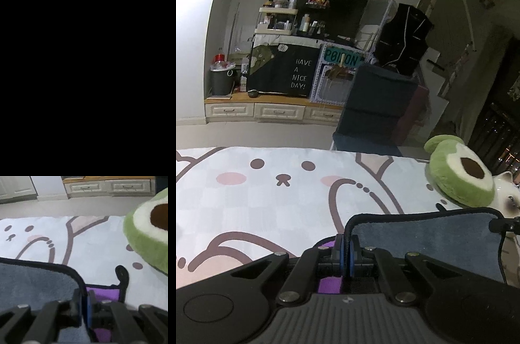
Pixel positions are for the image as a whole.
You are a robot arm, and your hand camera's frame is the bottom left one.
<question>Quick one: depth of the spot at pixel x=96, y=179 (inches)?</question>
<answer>Maybe 72.0 in.</answer>
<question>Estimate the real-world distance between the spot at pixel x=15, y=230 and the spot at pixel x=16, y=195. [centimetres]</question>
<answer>About 225.6 cm.</answer>
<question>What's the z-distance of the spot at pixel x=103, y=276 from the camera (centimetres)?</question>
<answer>29.2 cm.</answer>
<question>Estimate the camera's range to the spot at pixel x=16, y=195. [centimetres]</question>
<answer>The camera is 239.0 cm from the spot at pixel x=16, y=195.</answer>
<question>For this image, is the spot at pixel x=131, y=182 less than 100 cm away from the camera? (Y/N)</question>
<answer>N</answer>
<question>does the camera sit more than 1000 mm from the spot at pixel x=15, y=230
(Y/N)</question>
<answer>N</answer>
